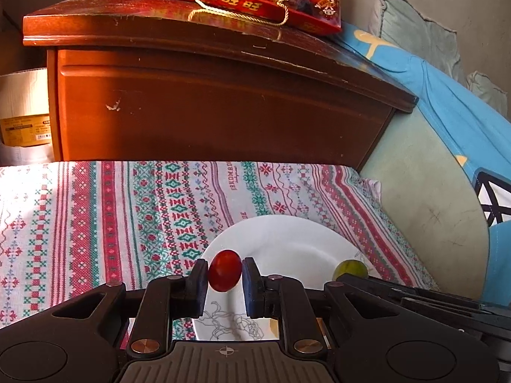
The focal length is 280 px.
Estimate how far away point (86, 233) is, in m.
0.226
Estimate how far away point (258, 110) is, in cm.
30.2
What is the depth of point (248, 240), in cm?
26.1
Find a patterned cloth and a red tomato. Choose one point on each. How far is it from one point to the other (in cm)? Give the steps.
Patterned cloth: pixel (21, 239), depth ≈ 19.7 cm
Red tomato: pixel (226, 266), depth ≈ 14.6 cm
Gap in the image plane ≈ 18.4 cm
Depth gap = 19.7 − 14.6 = 5.1 cm
Straight-line distance = √(gap in the image plane² + depth gap²) = √(18.4² + 5.1²) = 19.1 cm
